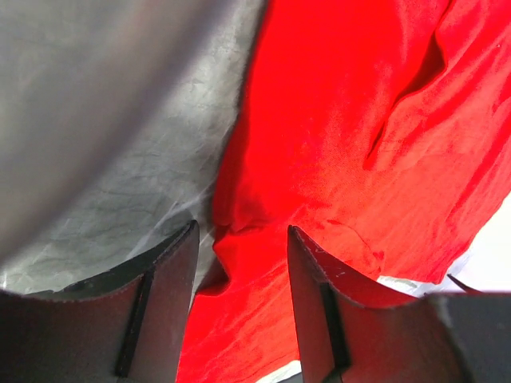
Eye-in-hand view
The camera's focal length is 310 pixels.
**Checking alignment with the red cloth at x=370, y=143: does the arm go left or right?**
right

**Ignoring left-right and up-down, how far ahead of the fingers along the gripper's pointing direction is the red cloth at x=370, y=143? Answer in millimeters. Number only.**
66

